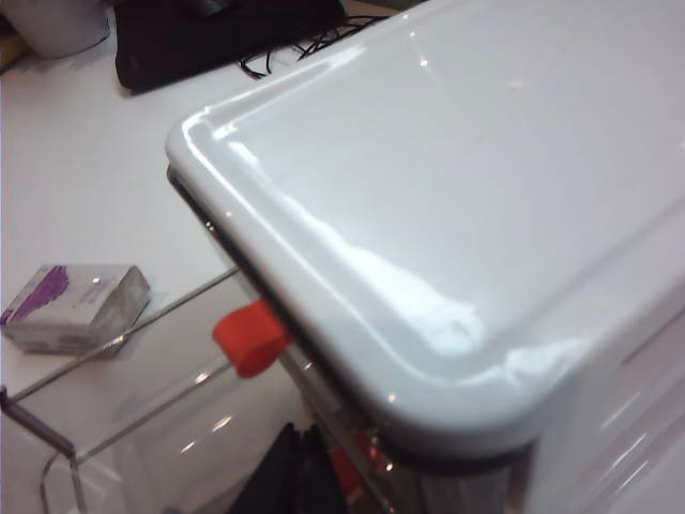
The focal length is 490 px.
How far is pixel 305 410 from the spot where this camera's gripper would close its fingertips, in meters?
0.159

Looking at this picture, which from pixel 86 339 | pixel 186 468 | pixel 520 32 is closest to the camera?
pixel 520 32

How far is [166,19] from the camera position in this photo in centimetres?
68.1

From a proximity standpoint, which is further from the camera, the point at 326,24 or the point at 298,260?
the point at 326,24

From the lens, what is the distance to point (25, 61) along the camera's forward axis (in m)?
0.754

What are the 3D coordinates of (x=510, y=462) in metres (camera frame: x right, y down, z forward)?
(0.025, 0.032, 0.077)

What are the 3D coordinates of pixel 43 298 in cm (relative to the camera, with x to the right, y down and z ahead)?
(-18.8, 2.6, 30.1)

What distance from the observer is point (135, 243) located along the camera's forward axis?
37.5 centimetres

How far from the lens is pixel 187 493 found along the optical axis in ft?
0.756

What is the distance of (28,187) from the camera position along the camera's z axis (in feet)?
1.537

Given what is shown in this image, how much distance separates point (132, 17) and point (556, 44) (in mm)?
747

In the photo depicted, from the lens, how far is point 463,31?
0.158 m

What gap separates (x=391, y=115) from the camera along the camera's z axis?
131 mm

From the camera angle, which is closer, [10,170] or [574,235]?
[574,235]

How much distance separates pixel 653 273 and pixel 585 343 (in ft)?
0.058

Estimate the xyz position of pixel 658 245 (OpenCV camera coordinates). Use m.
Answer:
(0.052, -0.002, 0.082)

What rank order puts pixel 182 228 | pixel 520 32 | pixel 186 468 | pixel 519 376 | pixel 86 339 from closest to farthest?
pixel 519 376 < pixel 520 32 < pixel 186 468 < pixel 86 339 < pixel 182 228

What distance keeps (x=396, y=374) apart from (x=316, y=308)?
2.0cm

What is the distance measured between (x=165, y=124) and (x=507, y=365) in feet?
1.666

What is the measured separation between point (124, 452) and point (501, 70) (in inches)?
9.78

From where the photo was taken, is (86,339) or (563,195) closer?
(563,195)

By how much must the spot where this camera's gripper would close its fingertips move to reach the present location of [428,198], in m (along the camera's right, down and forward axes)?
(0.026, -0.049, 0.007)

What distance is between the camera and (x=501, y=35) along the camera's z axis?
5.98 inches

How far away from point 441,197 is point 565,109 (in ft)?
0.138

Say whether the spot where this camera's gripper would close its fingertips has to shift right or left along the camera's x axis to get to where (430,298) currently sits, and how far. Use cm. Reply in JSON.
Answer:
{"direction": "right", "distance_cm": 2.3}

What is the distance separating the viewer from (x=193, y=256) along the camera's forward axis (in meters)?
0.352

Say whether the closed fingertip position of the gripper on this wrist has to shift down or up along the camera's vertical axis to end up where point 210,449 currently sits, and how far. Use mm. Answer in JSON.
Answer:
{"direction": "down", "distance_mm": 59}
